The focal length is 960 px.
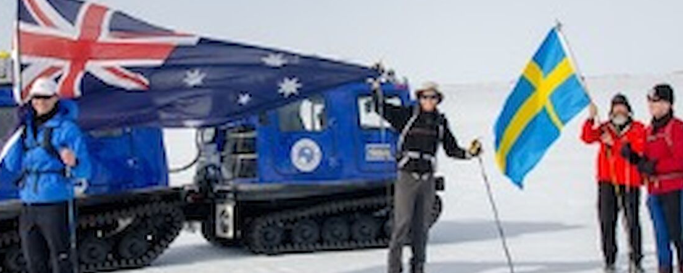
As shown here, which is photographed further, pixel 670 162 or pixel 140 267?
pixel 140 267

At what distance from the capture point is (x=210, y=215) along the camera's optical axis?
44.0ft

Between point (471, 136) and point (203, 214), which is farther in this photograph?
point (471, 136)

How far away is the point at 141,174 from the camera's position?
12402mm

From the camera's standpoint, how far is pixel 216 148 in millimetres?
13595

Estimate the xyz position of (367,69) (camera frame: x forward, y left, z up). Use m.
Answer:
(10.39, -0.28, 0.72)

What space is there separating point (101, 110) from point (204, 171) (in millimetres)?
4982

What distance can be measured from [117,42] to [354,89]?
4.87 metres

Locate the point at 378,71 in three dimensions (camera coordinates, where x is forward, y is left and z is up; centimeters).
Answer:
(1018, -39, 69)

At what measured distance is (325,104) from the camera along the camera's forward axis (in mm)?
13072

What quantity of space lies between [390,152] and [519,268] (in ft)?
10.0

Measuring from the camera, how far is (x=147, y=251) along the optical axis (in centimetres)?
1238

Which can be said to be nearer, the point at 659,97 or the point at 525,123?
the point at 659,97

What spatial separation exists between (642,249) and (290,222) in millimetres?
4492

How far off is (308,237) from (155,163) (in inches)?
90.8

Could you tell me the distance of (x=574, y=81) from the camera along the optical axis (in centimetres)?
947

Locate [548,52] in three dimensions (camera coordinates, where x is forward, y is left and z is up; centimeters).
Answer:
(980, -206, 85)

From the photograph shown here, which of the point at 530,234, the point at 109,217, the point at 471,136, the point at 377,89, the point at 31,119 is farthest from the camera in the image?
the point at 471,136

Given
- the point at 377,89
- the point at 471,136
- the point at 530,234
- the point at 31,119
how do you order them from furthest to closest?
the point at 471,136 > the point at 530,234 > the point at 377,89 > the point at 31,119

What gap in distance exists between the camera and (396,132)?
32.4ft

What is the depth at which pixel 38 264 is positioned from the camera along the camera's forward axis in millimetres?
7513

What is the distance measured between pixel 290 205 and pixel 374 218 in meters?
1.18

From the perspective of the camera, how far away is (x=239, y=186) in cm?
1277
